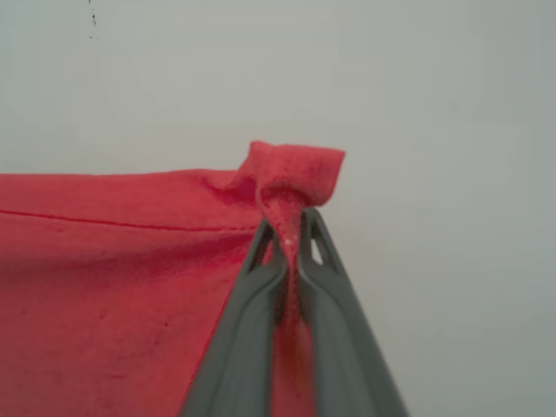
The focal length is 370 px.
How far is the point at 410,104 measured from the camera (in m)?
0.32

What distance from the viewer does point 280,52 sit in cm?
33.6

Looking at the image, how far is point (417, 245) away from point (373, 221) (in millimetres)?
49

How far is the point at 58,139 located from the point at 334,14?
0.33m

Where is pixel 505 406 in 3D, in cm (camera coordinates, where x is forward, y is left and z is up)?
(39.1, -25.0, -21.7)

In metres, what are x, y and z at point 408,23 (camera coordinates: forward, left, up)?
(0.303, -0.112, 0.159)

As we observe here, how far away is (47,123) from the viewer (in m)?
0.42

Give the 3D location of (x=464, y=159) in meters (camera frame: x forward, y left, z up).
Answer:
(0.322, -0.168, 0.045)

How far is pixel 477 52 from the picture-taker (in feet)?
0.97

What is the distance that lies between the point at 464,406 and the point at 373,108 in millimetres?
341

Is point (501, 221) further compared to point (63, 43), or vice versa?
point (63, 43)

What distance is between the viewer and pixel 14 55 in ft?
1.32

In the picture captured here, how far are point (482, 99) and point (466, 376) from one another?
287 mm

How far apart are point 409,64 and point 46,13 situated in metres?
0.38

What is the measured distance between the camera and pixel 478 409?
1.302 ft

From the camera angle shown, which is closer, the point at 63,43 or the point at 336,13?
the point at 336,13

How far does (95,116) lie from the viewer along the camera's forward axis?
0.40 metres

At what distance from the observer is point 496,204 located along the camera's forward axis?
326 millimetres

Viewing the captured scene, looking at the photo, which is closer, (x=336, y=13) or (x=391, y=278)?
(x=336, y=13)

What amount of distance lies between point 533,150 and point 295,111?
21.5 cm

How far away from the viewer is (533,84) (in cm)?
29.3
